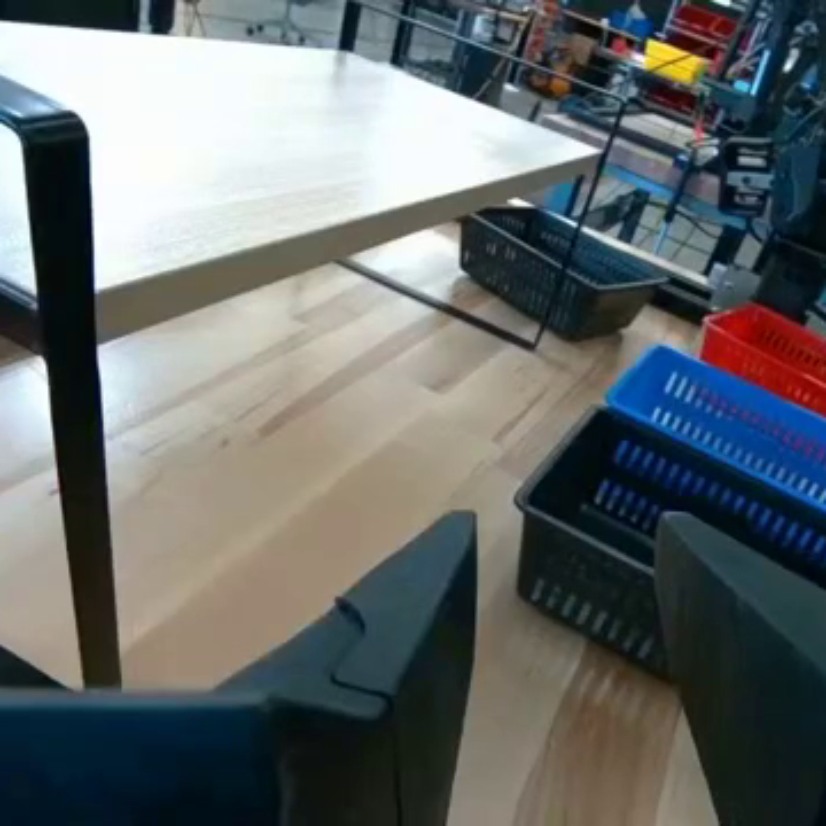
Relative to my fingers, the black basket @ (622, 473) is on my right.
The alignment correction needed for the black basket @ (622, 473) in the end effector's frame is 4.5 cm right and 10.0 cm down.
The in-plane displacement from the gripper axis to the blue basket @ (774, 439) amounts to 15.0 cm right and 11.3 cm down.
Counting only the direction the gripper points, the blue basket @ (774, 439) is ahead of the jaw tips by 33.1 cm.
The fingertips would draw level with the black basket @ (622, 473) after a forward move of 25.1 cm.
